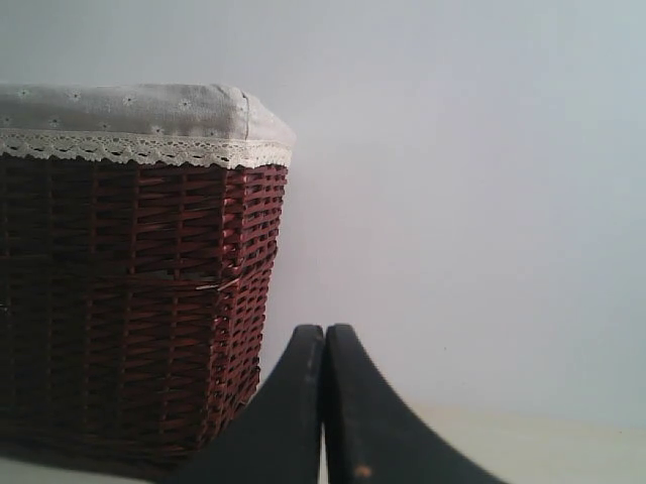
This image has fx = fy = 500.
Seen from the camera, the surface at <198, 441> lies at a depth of 47.7 cm.
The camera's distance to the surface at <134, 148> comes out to 42.1 cm.
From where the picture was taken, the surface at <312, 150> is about 63.6 cm away.
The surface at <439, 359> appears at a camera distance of 67.5 cm.
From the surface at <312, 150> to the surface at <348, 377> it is 55.9 cm.
